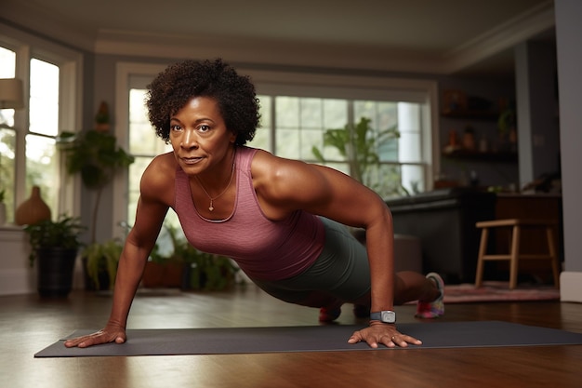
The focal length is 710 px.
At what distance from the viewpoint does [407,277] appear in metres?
2.76

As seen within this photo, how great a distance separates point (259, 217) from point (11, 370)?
0.78 m

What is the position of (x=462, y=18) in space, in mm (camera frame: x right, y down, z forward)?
(1815, -1859, 7520)

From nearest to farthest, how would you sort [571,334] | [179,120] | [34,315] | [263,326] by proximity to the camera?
1. [179,120]
2. [571,334]
3. [263,326]
4. [34,315]

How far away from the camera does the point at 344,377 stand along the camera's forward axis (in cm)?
150

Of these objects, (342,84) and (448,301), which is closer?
(448,301)

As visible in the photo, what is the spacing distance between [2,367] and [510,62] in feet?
26.2

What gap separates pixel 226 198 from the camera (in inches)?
81.3

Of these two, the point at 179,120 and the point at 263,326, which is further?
the point at 263,326

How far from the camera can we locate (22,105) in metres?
6.04

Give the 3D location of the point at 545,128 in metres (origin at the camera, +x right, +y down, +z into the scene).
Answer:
(2.83, -0.72, 7.91)

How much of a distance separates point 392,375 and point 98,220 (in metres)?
6.78

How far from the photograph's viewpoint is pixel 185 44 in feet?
27.2

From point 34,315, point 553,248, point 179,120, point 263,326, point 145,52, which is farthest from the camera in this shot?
point 145,52

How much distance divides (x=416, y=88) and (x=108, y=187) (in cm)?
401

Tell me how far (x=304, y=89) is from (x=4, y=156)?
3.64 metres

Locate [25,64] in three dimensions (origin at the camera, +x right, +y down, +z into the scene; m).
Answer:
(-2.58, -1.26, 6.91)

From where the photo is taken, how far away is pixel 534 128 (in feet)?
25.9

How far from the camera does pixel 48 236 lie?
6.35 meters

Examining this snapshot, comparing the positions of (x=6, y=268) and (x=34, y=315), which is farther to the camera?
(x=6, y=268)

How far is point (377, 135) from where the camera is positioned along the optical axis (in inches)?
348

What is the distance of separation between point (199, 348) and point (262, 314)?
1.62 metres

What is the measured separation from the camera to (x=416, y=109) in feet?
30.2
